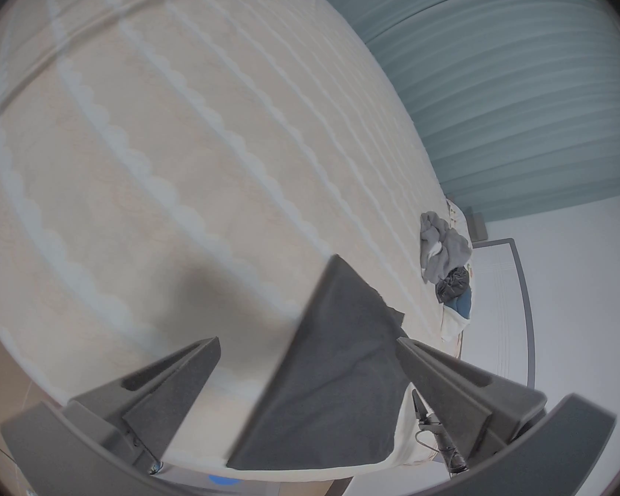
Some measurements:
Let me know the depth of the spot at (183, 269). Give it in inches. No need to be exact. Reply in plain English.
Judging by eye, the spot at (183, 269) is 4 inches from the camera.

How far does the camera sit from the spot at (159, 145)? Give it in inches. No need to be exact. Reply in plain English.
The distance from the camera to the spot at (159, 145) is 4 inches.

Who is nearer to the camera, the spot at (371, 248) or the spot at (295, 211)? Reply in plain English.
Comparing how far the spot at (371, 248) and the spot at (295, 211) are from the camera, the nearer is the spot at (295, 211).

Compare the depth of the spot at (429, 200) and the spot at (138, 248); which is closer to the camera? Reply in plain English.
Of the spot at (429, 200) and the spot at (138, 248), the camera is closer to the spot at (138, 248).

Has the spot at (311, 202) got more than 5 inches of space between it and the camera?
yes

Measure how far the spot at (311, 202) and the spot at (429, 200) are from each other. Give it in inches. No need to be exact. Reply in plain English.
The real-world distance between the spot at (311, 202) and the spot at (429, 200) is approximately 27 inches.

